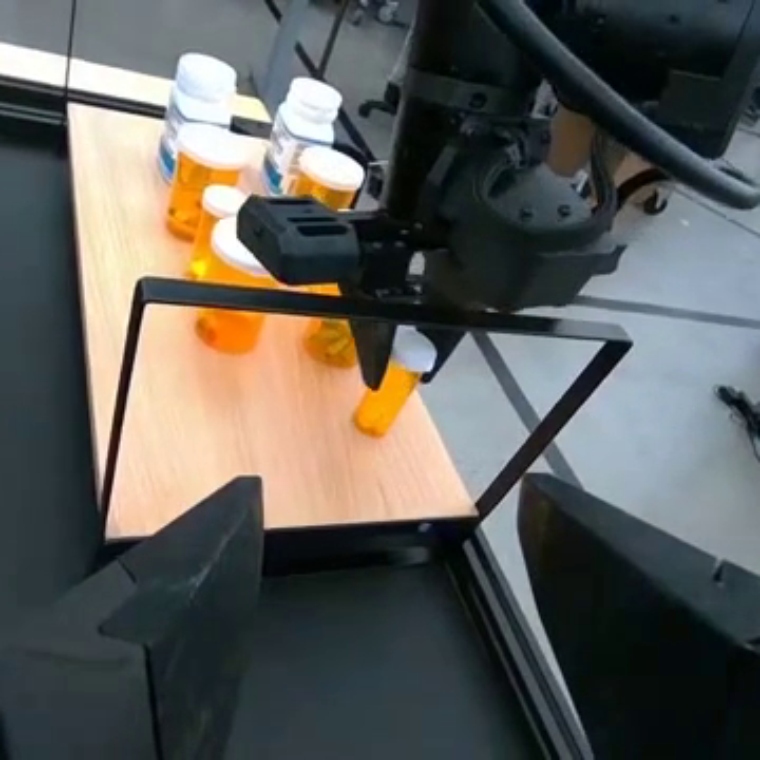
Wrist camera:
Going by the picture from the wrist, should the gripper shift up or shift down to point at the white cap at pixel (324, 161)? up
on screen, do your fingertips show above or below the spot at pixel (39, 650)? above
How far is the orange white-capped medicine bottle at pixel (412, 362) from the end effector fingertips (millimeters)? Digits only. 250
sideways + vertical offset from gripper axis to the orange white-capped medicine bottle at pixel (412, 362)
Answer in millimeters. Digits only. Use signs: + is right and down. 35, 59
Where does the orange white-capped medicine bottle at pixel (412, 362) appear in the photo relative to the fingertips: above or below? above
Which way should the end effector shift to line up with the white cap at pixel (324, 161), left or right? left
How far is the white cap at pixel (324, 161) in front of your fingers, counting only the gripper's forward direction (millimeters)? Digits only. 390
